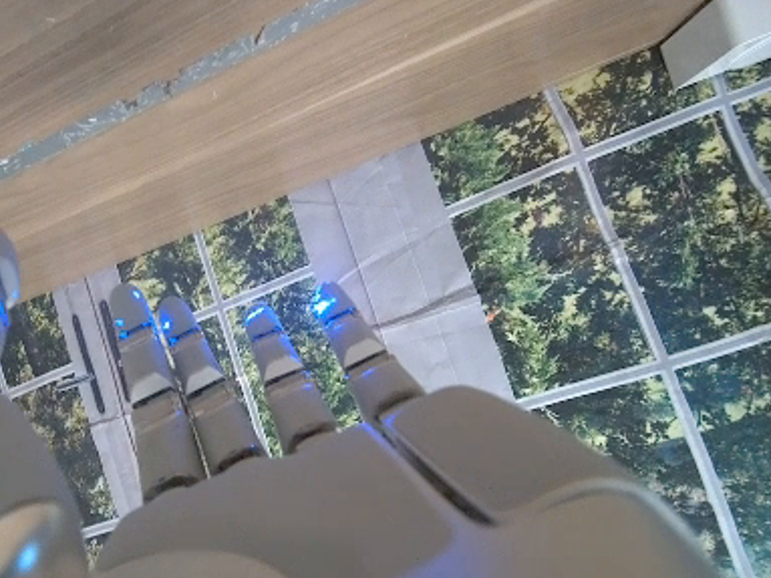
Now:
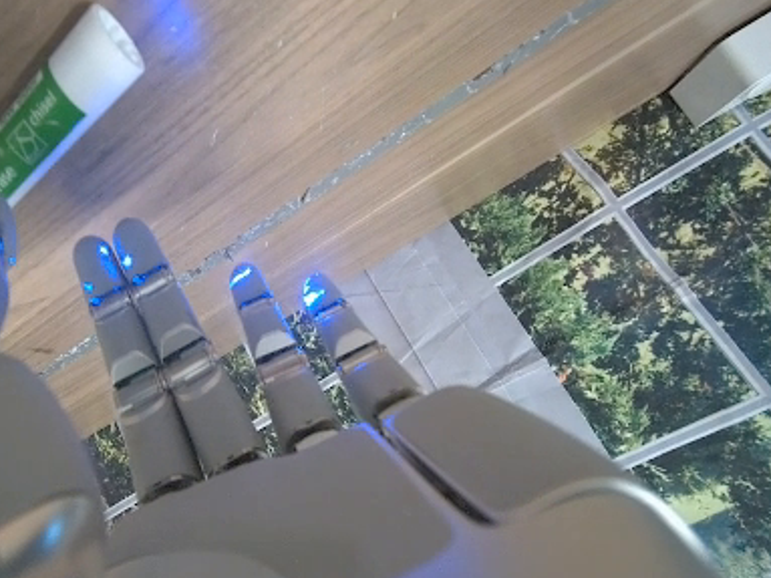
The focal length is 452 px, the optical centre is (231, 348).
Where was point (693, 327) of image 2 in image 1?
[617, 288]
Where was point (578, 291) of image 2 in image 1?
[524, 235]
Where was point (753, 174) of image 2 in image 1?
[712, 149]
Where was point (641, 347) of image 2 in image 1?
[567, 300]
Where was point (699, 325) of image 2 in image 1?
[623, 287]
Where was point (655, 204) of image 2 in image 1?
[616, 162]
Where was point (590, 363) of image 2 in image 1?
[518, 307]
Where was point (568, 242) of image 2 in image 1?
[527, 185]
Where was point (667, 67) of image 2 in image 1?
[664, 8]
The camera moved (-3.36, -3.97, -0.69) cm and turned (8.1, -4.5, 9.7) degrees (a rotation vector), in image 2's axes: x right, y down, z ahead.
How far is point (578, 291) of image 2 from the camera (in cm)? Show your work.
Same point in image 1: (524, 235)
Lens distortion: small, but non-square pixels can throw off triangulation
Estimated depth: about 45.6 cm
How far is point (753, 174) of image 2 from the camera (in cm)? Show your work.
Same point in image 1: (712, 149)
Lens distortion: small, but non-square pixels can throw off triangulation
Estimated depth: about 42.0 cm
